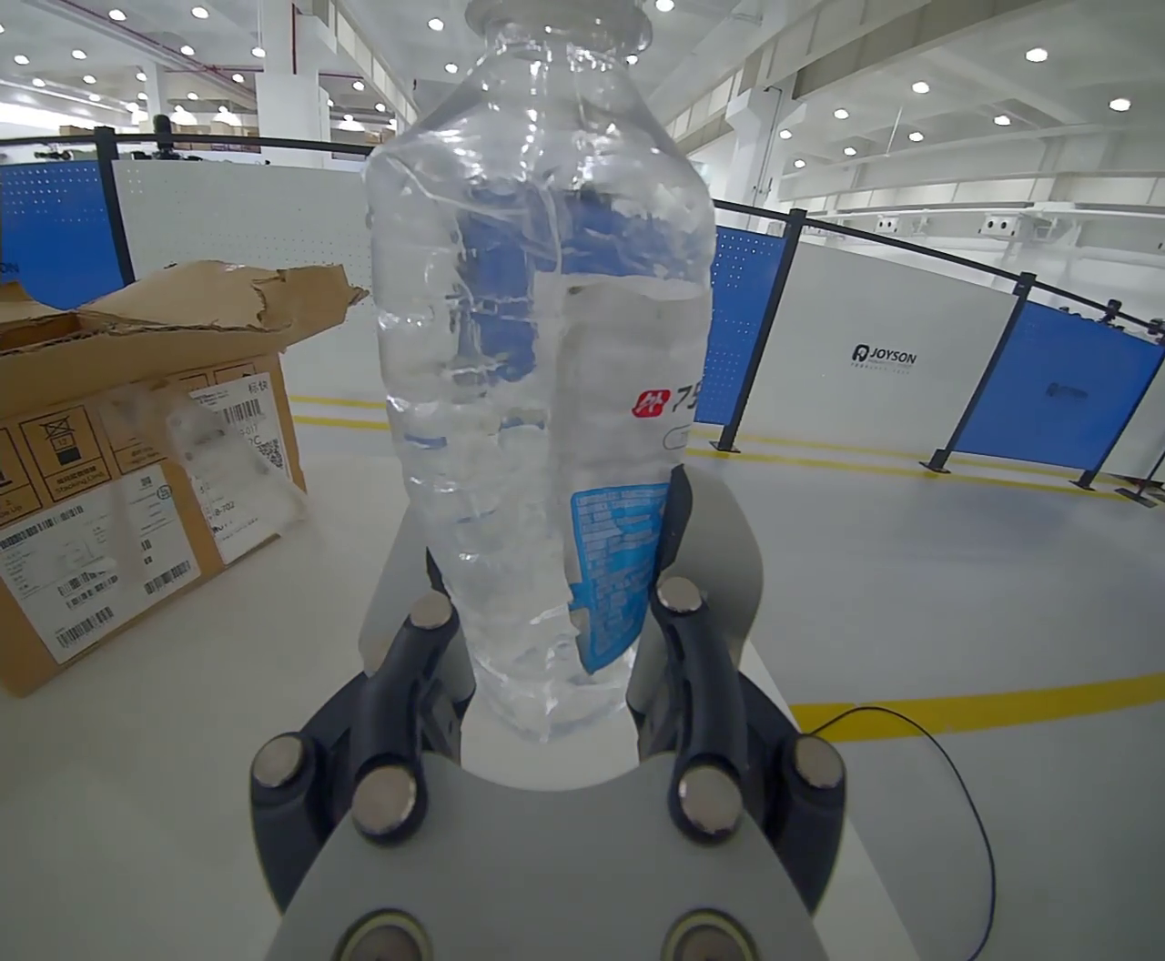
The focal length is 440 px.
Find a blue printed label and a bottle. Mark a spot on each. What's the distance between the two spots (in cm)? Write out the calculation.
Blue printed label: pixel (615, 546), depth ≈ 9.4 cm
Bottle: pixel (538, 300), depth ≈ 7.1 cm
Difference across the image ≈ 4.6 cm
Depth difference = 9.4 - 7.1 = 2.3 cm
Total distance = √(difference across the image² + depth difference²) = √(4.6² + 2.3²) = 5.1 cm
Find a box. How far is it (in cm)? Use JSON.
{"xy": [144, 363], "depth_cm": 22.9}
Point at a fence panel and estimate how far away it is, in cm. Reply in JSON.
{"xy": [875, 300], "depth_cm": 208.1}
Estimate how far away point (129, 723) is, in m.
0.23
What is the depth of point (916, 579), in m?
1.55
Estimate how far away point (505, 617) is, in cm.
10.0
